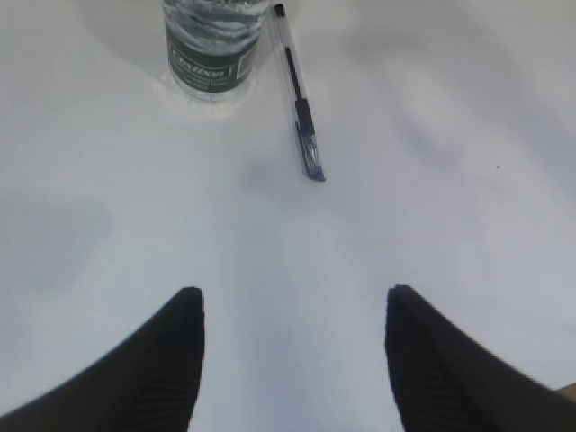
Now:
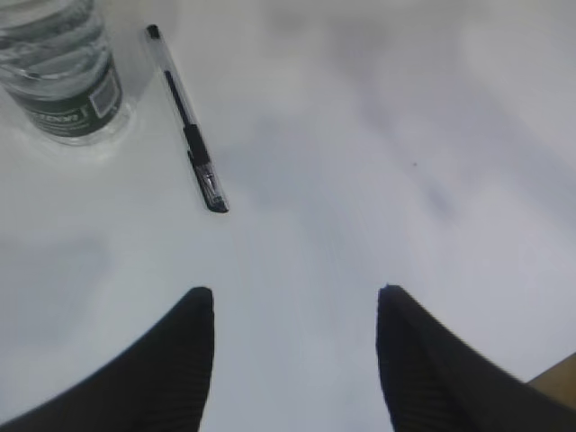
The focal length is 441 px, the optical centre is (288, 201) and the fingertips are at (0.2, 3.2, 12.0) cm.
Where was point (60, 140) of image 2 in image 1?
[194, 94]
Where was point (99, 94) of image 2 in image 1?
[245, 58]
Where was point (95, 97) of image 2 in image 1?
[242, 60]
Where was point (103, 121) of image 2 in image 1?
[236, 83]
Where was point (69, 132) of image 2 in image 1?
[208, 87]
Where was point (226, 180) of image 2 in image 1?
[325, 153]
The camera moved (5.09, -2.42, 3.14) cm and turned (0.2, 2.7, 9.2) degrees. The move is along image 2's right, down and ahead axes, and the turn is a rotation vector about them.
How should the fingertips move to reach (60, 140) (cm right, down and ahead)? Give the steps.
In image 1: (194, 94)
Lens distortion: small
With the camera's turn undone = (194, 94) rotated by (-0.2, -2.7, -9.2) degrees = (156, 113)
Parallax in x = 156 - 60 = 96 px
Pixels from centre = 156 - 288 = -132 px
Depth = (focal length × move right - pixels from centre × move ahead) / parallax = (441 × 5.09 - (-132) × 3.14) / 96 = (2244.69 - (-414.48)) / 96 = 2659.17 / 96 = 27.7 cm
Right of the camera ≈ -14.2 cm
Down from the camera ≈ -3.8 cm
From the fingertips = (right, down, depth) - fingertips = (-14.2, -3.8, 27.7) - (0.2, 3.2, 12.0) = (-14.4, -7.0, 15.7) cm
Between the fingers? no
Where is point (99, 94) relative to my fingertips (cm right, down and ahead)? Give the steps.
In image 1: (245, 58)
Lens distortion: small
With the camera's turn undone = (245, 58) rotated by (-0.2, -2.7, -9.2) degrees = (202, 69)
Parallax in x = 202 - 99 = 103 px
Pixels from centre = 202 - 288 = -86 px
Depth = (focal length × move right - pixels from centre × move ahead) / parallax = (441 × 5.09 - (-86) × 3.14) / 103 = (2244.69 - (-270.04)) / 103 = 2514.73 / 103 = 24.4 cm
Right of the camera ≈ -10.3 cm
Down from the camera ≈ -5.8 cm
From the fingertips = (right, down, depth) - fingertips = (-10.3, -5.8, 24.4) - (0.2, 3.2, 12.0) = (-10.5, -9.0, 12.4) cm
Between the fingers? no
